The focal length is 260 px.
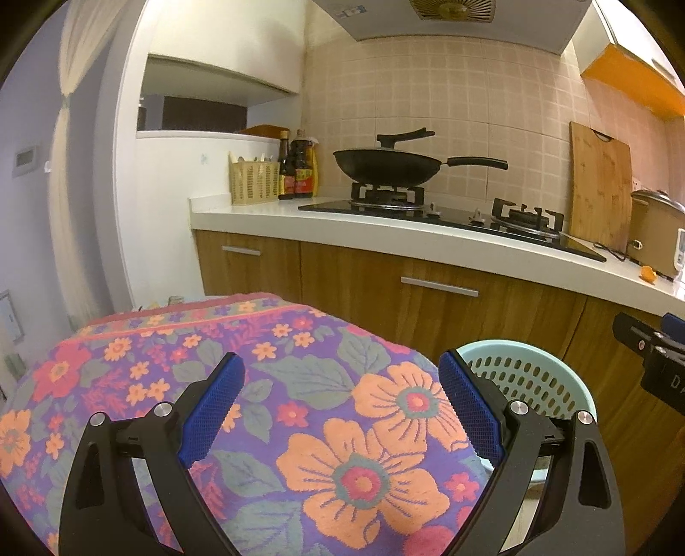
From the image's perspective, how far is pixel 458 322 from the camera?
0.458 metres

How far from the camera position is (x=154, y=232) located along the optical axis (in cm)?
57.3

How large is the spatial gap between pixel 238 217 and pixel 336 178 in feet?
1.943

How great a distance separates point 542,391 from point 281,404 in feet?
1.419

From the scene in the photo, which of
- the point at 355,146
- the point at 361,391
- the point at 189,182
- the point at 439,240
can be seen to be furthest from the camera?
the point at 355,146

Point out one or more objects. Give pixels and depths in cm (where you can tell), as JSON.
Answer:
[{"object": "floral towel", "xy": [303, 388], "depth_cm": 23.4}, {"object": "bench", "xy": [385, 231], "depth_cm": 44.7}, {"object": "bamboo cutting board", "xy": [600, 188]}, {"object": "pale blue perforated basket", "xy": [544, 377], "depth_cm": 33.8}, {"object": "gas hob", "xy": [454, 214]}, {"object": "black wok", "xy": [388, 165], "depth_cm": 61.0}]

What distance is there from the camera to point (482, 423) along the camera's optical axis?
6.9 cm

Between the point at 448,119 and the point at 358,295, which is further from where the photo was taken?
the point at 448,119

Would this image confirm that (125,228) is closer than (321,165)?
Yes

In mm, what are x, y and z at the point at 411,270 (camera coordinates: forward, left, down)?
(465, -124, -24)

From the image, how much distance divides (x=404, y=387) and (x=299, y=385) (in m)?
0.101

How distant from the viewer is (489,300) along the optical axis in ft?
1.366

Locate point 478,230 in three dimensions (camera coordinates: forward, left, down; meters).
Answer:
(0.453, -0.262, -0.101)

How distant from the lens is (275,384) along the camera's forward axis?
23.8 centimetres

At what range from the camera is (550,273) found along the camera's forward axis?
336 millimetres

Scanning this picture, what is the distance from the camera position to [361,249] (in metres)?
0.493

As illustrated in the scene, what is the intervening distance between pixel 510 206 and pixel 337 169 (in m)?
0.715

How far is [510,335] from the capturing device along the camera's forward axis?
417mm
